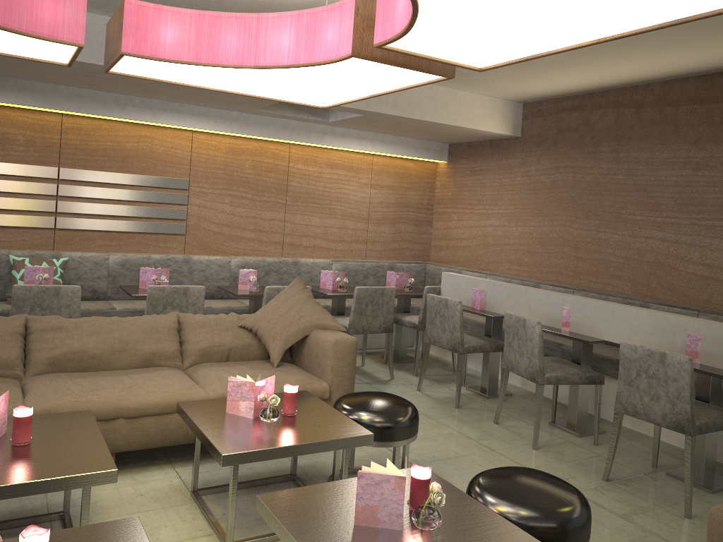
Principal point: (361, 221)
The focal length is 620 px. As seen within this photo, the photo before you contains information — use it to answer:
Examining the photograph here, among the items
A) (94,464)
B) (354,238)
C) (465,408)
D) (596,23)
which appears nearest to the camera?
(596,23)

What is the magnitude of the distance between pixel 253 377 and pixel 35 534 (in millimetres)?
1922

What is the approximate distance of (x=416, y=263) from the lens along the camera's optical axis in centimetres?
681

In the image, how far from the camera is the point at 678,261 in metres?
4.55

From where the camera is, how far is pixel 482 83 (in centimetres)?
526

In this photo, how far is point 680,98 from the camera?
460 cm

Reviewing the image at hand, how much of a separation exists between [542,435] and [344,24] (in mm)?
2961

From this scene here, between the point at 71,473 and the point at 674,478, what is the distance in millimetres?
3066

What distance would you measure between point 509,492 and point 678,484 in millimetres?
1833

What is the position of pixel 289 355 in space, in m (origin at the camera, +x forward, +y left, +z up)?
(3.87, 0.45, -0.83)

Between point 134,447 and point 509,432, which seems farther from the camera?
point 509,432

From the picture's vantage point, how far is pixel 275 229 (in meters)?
6.13

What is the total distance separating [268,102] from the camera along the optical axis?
507 cm

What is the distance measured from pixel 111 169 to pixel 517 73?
345 centimetres

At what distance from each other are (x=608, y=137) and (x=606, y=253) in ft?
3.14

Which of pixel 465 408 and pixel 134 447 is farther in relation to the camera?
pixel 465 408

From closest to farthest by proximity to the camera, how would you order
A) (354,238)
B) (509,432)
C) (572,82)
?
(509,432) < (572,82) < (354,238)

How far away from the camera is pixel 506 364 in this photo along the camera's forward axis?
4085mm

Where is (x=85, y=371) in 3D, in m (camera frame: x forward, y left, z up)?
(3.26, 1.44, -0.78)

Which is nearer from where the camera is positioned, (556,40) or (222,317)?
(556,40)

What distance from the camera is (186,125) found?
5.46m

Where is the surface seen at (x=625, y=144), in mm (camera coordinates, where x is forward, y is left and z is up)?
(4978, -2109, 619)

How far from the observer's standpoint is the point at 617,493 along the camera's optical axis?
125 inches
